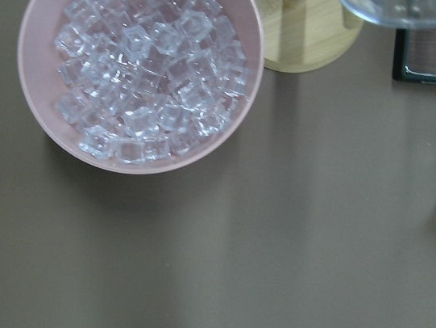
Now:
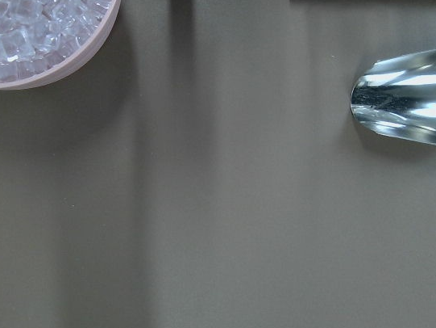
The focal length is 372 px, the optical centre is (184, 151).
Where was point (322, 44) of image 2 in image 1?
[420, 131]
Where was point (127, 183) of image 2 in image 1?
[222, 248]
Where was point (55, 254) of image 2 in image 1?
[150, 308]
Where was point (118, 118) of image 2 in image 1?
[219, 185]
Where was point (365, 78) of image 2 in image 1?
out of view
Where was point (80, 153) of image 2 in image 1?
[180, 216]
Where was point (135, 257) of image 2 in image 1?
[225, 318]
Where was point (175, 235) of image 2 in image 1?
[263, 301]
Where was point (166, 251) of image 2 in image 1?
[254, 315]
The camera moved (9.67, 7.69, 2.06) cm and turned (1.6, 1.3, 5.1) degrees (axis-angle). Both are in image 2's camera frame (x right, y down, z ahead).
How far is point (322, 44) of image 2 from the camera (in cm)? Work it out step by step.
Same point in image 1: (420, 131)
Lens distortion: small
With the camera's turn undone = (420, 131) rotated by (-1.6, -1.3, -5.1) degrees = (406, 121)
Parallax in x = 406 - 322 = 84 px
Pixels from centre = 406 - 184 = 222 px
Depth = (focal length * move right - pixels from centre * move ahead) / parallax = (372 * 9.67 - 222 * 2.06) / 84 = (3597.24 - 457.32) / 84 = 3139.92 / 84 = 37.4 cm
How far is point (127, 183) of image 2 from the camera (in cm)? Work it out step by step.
Same point in image 1: (222, 248)
Lens distortion: small
With the camera's turn undone = (222, 248) rotated by (-1.6, -1.3, -5.1) degrees = (223, 256)
Parallax in x = 223 - 127 = 96 px
Pixels from centre = 223 - 184 = 39 px
Depth = (focal length * move right - pixels from centre * move ahead) / parallax = (372 * 9.67 - 39 * 2.06) / 96 = (3597.24 - 80.34) / 96 = 3516.9 / 96 = 36.6 cm
